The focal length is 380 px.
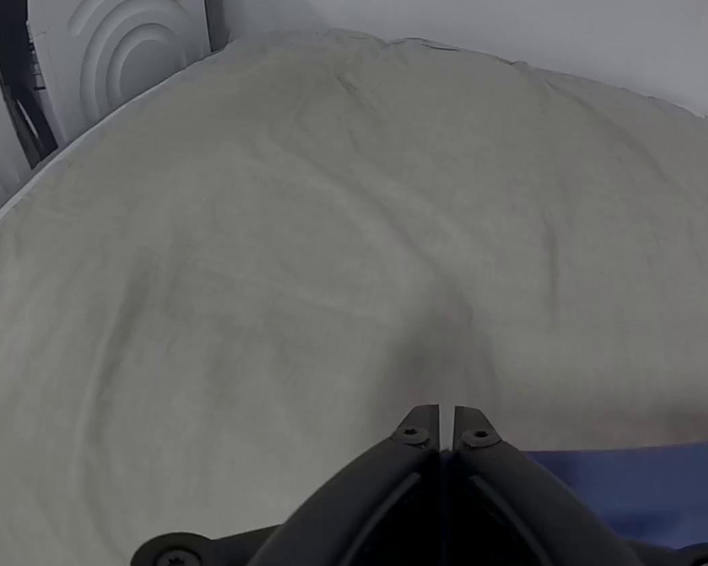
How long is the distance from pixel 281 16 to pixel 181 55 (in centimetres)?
32.1

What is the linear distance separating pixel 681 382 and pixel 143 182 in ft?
2.043

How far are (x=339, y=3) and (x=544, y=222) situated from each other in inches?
36.29

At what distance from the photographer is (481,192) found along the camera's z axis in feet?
1.310

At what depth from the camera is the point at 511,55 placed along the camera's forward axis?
0.807 meters

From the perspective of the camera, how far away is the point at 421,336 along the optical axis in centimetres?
29.2

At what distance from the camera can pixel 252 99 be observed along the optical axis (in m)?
0.587

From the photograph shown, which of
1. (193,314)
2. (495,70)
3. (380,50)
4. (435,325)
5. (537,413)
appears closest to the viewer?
(537,413)

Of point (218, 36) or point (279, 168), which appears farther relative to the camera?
point (218, 36)

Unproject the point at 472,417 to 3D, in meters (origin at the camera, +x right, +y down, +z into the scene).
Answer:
(0.032, 0.039, 0.102)

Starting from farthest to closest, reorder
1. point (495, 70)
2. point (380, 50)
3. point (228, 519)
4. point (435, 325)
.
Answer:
1. point (380, 50)
2. point (495, 70)
3. point (435, 325)
4. point (228, 519)

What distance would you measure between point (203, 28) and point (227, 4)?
158 millimetres

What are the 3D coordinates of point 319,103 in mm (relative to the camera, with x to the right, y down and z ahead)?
(-65, -278, 566)

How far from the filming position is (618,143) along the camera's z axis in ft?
1.563

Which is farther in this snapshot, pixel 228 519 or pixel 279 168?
pixel 279 168

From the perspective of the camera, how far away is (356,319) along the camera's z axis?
0.307 meters

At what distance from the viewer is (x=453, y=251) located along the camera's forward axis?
345mm

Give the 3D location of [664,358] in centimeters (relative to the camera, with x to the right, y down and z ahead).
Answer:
(25.4, 7.3, 24.8)

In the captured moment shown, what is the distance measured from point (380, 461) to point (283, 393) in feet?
0.658

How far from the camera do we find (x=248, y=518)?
21.9 cm

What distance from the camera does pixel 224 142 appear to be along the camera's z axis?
0.498 metres

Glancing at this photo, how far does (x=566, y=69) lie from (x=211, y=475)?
3.460ft

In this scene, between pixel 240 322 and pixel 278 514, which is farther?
pixel 240 322
